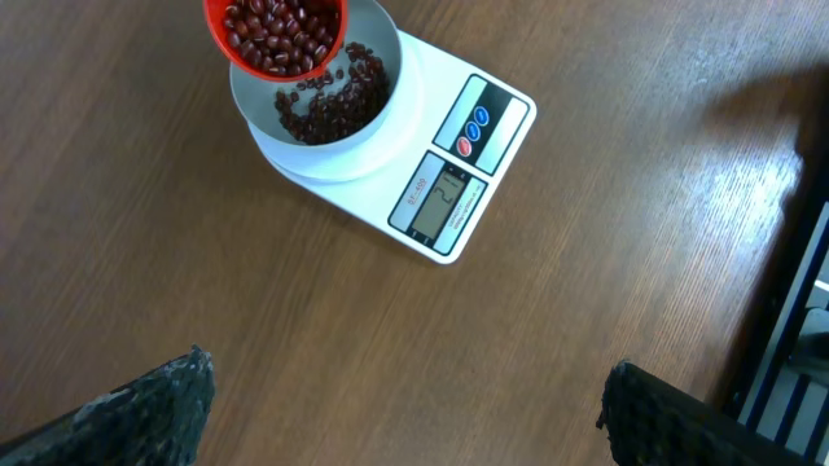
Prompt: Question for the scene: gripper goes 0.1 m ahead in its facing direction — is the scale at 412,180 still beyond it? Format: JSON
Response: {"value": true}

